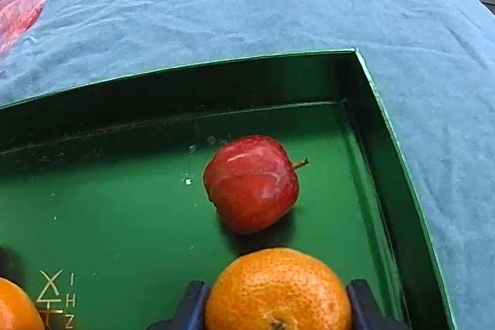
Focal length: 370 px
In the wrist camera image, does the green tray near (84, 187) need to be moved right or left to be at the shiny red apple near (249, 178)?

Right

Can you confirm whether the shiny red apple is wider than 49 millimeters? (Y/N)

N

